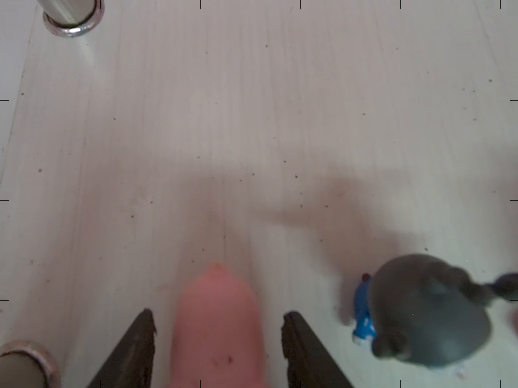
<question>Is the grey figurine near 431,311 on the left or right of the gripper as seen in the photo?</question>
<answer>right</answer>
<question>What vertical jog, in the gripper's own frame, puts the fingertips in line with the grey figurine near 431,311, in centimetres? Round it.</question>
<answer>up by 2 cm</answer>
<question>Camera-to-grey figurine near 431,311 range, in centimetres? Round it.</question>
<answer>8 cm</answer>
